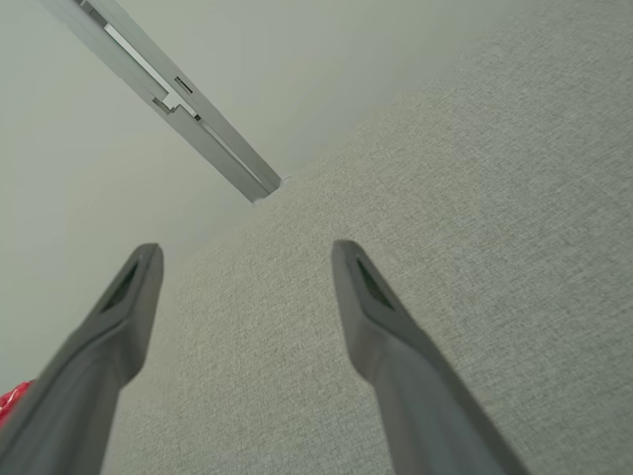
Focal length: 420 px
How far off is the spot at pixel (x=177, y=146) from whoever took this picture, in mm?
719 mm or so.
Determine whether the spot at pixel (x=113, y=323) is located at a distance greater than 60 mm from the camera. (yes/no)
yes
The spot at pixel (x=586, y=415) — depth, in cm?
Somewhere near 18 cm.
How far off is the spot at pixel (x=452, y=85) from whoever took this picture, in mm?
I'd estimate 380 mm.
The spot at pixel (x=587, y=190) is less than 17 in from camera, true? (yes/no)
yes
